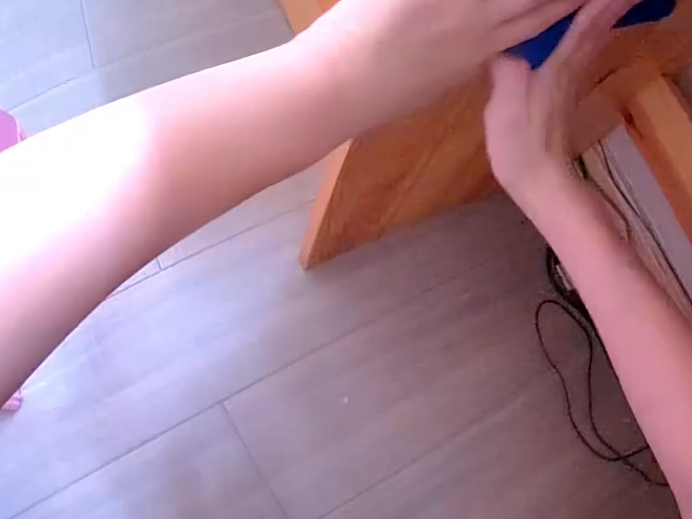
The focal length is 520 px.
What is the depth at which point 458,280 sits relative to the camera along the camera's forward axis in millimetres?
646

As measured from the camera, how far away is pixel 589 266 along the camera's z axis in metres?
0.274

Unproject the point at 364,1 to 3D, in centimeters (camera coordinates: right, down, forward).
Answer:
(0.3, -10.1, 18.8)

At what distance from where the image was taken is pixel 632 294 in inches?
10.14

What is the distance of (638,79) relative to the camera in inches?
18.76

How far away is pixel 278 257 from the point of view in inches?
24.49

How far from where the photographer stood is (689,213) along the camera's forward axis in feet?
1.667

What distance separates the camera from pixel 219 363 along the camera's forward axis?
567 mm

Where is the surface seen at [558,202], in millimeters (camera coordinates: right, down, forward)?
(121, -34, 281)

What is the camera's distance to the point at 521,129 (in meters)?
0.267

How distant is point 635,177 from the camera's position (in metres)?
0.666

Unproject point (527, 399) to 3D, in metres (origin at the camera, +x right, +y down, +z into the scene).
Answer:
(0.225, 0.177, 0.613)
